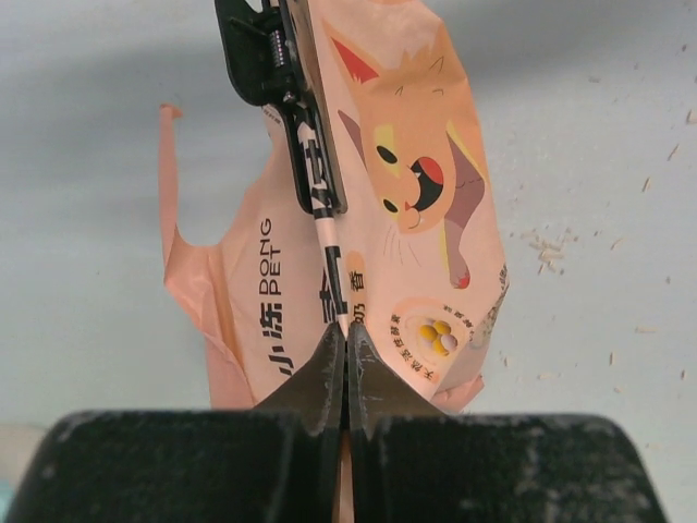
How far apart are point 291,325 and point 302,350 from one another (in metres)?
0.01

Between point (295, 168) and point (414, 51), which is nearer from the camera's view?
point (295, 168)

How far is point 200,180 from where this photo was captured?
1.094ft

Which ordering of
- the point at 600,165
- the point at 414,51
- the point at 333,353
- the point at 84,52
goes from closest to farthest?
the point at 333,353 < the point at 414,51 < the point at 600,165 < the point at 84,52

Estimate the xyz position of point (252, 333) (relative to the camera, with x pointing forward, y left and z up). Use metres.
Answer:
(0.179, 0.042, -0.029)

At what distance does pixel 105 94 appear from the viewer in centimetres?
35.7

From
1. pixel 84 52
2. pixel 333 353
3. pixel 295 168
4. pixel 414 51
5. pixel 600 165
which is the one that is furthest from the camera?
pixel 84 52

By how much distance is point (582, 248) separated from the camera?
0.904ft

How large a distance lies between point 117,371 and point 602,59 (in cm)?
42.0

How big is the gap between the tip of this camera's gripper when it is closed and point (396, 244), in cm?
4.3

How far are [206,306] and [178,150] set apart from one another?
7.74 inches

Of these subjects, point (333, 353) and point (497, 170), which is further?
point (497, 170)

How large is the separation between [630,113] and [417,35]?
0.559 ft

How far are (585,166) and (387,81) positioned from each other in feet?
0.54

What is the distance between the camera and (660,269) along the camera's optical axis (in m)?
0.27

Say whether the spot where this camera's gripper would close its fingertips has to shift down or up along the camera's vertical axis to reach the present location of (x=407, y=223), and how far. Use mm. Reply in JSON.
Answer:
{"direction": "up", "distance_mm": 35}

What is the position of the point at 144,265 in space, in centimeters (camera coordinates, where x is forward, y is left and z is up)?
(33.7, 16.5, 0.0)

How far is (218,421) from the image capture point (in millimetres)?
34

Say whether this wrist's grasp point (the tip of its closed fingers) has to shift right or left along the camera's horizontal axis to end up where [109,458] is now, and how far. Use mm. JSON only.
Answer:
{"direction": "left", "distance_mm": 17}

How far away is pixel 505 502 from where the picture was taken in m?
0.03

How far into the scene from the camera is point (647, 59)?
27.4 cm

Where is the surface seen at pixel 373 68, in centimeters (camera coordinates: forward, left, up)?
(18.6, -0.9, 8.6)

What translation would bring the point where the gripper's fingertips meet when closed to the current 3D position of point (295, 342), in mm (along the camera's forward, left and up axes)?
(14, 20, -12)

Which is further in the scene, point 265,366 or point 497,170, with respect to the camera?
point 497,170

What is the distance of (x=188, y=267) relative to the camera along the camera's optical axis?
0.20 m

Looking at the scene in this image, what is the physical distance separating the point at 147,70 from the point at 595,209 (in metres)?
0.36

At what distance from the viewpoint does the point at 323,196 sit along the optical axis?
0.447 ft
